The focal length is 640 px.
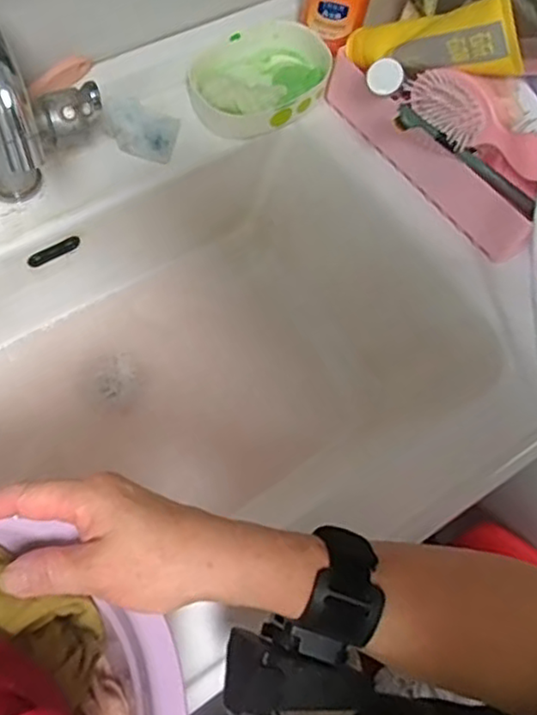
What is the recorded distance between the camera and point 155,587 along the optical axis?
0.309 metres

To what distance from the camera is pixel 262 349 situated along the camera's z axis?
2.177ft

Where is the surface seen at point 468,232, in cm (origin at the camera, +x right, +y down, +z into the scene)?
(17.3, -11.2, 58.3)

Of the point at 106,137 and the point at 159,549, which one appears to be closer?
the point at 159,549

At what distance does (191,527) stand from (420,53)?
420 mm

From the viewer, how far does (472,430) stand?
1.861ft

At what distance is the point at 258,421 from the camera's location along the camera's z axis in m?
0.629

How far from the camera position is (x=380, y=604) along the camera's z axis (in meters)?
0.336

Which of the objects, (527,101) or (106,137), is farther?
(106,137)

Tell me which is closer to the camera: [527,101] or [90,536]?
[90,536]

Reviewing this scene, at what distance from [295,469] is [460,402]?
159 millimetres

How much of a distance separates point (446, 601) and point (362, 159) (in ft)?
1.359

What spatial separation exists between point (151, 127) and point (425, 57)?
0.792 ft

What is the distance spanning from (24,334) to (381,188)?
0.374 meters

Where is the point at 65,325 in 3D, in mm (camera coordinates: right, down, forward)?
(-207, -33, 637)

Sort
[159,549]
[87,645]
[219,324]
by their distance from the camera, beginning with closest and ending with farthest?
1. [159,549]
2. [87,645]
3. [219,324]

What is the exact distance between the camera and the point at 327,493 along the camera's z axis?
0.608 metres

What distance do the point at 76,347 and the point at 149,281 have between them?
0.111m

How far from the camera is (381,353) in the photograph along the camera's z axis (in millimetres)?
627

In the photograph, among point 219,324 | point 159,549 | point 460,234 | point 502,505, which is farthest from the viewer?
point 502,505

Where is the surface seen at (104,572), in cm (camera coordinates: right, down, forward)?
(-7.8, 10.1, 30.5)

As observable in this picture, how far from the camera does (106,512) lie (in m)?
0.311

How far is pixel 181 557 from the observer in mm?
312
